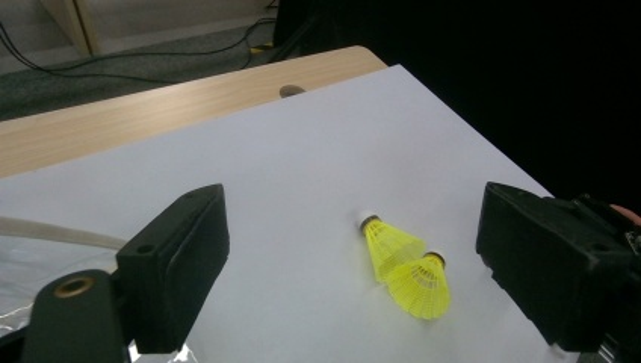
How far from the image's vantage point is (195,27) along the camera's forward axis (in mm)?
1658

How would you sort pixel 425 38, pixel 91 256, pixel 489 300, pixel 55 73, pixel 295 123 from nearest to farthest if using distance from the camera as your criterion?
pixel 91 256 → pixel 489 300 → pixel 295 123 → pixel 425 38 → pixel 55 73

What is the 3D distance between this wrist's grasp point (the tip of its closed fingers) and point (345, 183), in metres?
0.327

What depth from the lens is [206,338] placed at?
0.957ft

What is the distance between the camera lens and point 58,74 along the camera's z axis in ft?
4.128

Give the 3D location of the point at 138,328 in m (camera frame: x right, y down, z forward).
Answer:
(-0.035, 0.028, 0.062)

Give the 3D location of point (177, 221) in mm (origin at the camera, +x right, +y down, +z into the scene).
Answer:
(-31, 9, 72)

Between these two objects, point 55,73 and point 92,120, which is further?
point 55,73

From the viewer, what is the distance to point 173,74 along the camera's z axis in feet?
4.715

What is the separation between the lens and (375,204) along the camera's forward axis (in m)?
0.431

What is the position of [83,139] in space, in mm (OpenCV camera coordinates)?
(-286, -50, 392)

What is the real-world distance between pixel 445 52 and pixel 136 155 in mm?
996

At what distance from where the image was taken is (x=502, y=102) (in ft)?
2.997

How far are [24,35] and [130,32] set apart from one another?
0.375m

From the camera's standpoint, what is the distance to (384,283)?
36.3 centimetres

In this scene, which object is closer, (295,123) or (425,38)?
(295,123)

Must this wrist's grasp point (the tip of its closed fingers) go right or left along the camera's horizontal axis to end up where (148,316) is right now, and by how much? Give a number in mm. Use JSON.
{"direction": "left", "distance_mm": 43}

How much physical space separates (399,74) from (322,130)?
250 mm

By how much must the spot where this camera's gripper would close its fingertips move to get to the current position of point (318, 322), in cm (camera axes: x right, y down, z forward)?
(-1.3, 13.3, 21.1)

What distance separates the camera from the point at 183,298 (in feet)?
0.224

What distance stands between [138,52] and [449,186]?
151.3 cm

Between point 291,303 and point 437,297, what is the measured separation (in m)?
0.157

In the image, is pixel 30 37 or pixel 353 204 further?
pixel 30 37

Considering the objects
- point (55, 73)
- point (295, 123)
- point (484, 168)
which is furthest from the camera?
point (55, 73)

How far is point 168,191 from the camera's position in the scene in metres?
0.364

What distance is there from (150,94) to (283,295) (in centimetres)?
34.1

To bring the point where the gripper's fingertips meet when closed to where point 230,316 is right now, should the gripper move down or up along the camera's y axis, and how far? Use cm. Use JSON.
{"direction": "down", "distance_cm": 12.0}
